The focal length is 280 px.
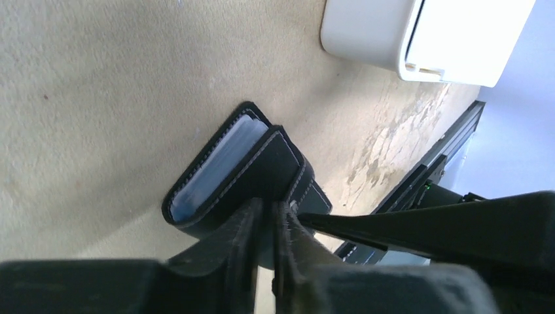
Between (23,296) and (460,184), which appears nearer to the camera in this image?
(23,296)

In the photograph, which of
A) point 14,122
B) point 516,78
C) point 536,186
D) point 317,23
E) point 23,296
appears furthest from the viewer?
point 536,186

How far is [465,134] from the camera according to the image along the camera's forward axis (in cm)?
60.4

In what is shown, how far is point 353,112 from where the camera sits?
0.799ft

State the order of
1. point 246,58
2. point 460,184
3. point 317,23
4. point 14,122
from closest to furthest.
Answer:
point 14,122
point 246,58
point 317,23
point 460,184

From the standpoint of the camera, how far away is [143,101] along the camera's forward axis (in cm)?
11.7

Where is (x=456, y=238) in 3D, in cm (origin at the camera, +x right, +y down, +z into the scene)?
(6.5, 3.0, 10.3)

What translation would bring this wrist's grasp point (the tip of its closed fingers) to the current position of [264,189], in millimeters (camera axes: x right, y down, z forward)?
(-2, -8, 4)

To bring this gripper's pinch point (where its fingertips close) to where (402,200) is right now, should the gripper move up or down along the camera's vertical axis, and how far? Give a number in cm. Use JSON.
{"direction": "down", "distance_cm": 4.2}

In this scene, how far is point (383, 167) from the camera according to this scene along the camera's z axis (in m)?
0.348

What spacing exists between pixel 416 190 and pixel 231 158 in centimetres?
39.2

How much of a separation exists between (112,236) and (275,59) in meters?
0.123

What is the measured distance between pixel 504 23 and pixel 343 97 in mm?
160

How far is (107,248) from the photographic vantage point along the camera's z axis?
0.433ft

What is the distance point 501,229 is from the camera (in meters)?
0.091

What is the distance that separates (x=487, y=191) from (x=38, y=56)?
0.873 meters

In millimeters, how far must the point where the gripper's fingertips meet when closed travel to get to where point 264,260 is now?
61

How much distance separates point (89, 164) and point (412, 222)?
0.447 ft

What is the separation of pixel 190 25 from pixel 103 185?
0.255ft

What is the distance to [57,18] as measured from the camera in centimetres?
8.9

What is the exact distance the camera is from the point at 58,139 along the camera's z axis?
4.01 inches

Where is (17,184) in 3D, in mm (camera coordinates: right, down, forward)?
(-93, 9, 98)

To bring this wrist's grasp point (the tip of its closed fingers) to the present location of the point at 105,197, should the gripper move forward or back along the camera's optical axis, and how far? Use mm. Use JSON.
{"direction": "back", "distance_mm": 26}

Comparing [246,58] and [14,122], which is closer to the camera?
[14,122]

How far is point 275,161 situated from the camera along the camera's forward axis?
15.0 centimetres

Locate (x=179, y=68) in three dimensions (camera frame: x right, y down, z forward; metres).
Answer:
(-0.044, -0.039, 0.123)

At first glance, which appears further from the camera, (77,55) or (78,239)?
(78,239)
